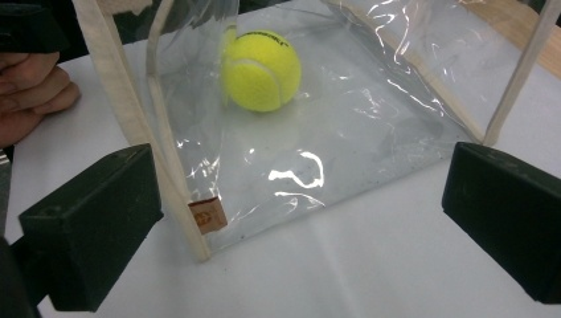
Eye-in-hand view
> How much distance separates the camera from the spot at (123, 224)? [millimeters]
70 mm
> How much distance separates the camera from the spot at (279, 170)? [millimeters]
237 mm
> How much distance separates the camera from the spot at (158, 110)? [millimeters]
274 mm
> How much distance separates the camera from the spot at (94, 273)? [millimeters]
60 mm
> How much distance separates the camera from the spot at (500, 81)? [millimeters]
277 mm
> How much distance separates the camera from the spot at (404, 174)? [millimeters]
229 mm
